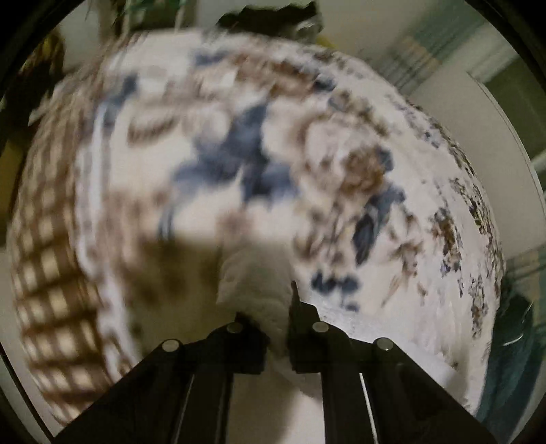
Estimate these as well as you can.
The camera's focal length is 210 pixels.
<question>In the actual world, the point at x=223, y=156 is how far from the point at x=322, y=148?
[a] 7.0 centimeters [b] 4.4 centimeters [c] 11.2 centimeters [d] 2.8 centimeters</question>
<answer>c</answer>
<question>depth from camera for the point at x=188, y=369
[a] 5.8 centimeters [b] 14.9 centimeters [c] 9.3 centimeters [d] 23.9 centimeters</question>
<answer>a</answer>
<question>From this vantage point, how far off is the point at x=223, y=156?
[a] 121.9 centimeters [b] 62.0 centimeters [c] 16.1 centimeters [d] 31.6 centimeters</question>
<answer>c</answer>
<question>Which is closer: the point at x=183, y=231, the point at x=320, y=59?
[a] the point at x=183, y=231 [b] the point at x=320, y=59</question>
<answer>a</answer>
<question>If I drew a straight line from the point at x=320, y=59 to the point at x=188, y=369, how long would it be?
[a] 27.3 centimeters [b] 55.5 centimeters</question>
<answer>b</answer>
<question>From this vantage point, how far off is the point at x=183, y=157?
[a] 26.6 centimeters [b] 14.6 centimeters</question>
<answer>b</answer>
